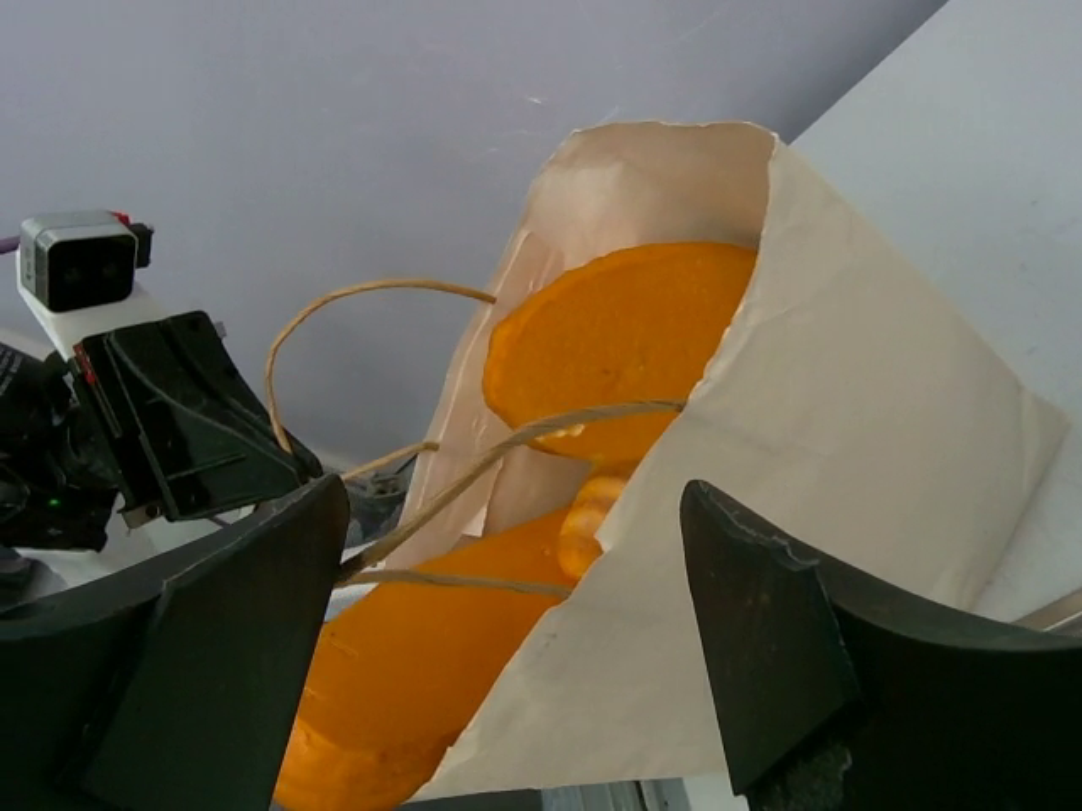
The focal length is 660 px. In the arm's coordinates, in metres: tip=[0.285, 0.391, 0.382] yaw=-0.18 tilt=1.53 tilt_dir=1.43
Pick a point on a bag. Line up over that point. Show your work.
Bag: pixel (851, 409)
Going straight down, the gripper lands at: (990, 725)
Error right in the image: about 0.045 m (measured in the arm's xy plane; from this camera angle, the point appears left of the landing spot)
Error up in the image: about 0.061 m
Image right, in the arm's axes = (cos(yaw), sin(yaw)) = (cos(-0.18), sin(-0.18)) = (0.984, -0.179)
Image up, in the arm's axes = (-sin(yaw), cos(yaw)) = (0.179, 0.984)
Move = error right * image right + error up * image up = 0.045 * (0.984, -0.179) + 0.061 * (0.179, 0.984) = (0.055, 0.052) m
Goal = tip + move = (0.285, 0.391) + (0.055, 0.052) = (0.340, 0.443) m
Distance to move = sqrt(0.055^2 + 0.052^2) = 0.076 m
Lined up already (within 0.02 m)? 0.076 >= 0.02, so no
